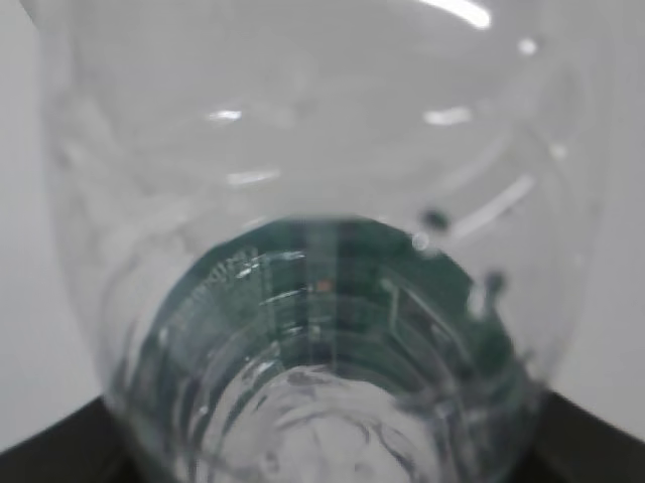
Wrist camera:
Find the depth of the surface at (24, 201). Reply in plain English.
Looks like 0.401m.
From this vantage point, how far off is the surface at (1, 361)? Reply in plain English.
0.298m.
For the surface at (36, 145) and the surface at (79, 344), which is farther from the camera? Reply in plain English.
The surface at (36, 145) is the more distant one.
